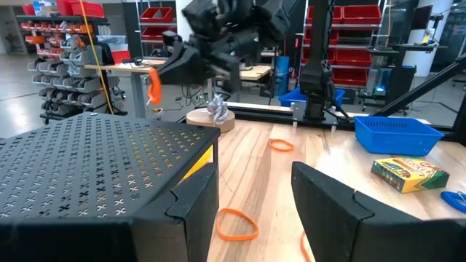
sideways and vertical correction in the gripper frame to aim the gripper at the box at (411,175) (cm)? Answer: right: 29.6; down: 15.1
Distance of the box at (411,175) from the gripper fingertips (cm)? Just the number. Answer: 42.2
